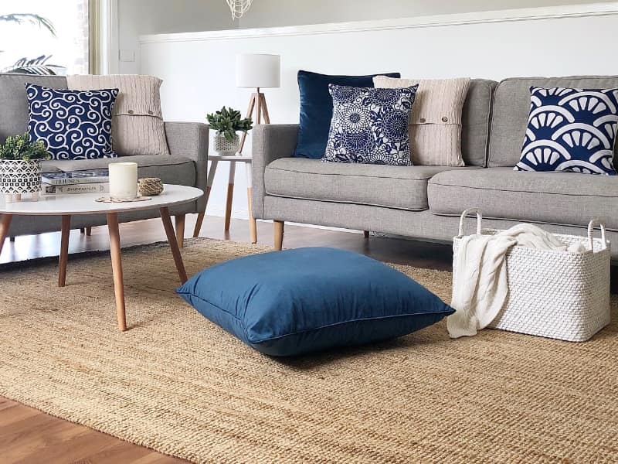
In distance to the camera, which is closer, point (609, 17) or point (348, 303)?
point (348, 303)

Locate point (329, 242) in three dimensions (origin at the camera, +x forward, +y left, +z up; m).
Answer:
(4.34, -0.11, -0.06)

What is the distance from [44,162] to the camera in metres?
3.67

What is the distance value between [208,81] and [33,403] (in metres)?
3.85

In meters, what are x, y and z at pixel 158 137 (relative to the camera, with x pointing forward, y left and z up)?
(4.06, 0.79, 0.49)

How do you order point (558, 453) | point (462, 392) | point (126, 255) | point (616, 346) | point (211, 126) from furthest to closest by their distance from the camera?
1. point (211, 126)
2. point (126, 255)
3. point (616, 346)
4. point (462, 392)
5. point (558, 453)

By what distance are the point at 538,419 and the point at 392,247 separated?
2.49 metres

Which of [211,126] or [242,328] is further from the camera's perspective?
[211,126]

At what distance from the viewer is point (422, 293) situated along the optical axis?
232cm

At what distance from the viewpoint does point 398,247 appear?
4.27 m

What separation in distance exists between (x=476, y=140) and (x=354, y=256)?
1620mm

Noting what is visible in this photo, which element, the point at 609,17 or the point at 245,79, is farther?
the point at 245,79

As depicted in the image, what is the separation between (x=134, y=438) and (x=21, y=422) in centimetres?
30

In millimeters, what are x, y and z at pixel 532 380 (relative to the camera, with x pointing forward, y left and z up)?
(2061, -593, -394)

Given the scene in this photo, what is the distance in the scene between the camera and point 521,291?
8.17 feet

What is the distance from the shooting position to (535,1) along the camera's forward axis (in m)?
5.87

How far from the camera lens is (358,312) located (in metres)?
2.16

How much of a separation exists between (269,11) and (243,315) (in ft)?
17.5

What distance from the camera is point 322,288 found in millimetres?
2148

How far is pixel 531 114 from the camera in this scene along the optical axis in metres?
3.46

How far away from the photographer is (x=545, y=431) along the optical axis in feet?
5.65

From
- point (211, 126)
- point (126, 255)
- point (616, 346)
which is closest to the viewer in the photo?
point (616, 346)

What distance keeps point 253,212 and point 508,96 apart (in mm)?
1370
